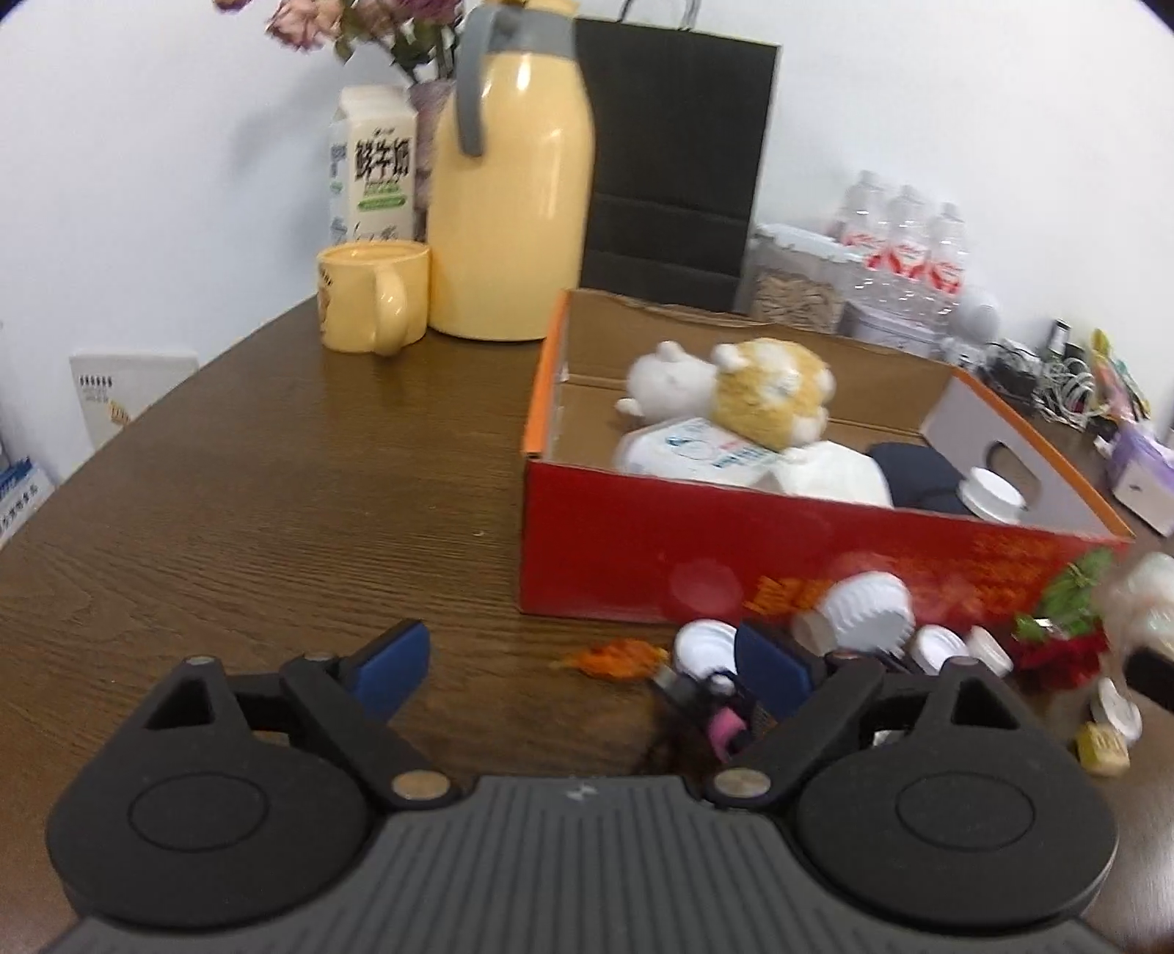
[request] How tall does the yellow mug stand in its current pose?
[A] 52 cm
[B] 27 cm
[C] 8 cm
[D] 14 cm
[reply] C
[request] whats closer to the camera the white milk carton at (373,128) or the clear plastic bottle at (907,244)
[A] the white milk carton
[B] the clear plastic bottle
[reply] A
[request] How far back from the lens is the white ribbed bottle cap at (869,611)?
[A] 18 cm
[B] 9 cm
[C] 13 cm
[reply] A
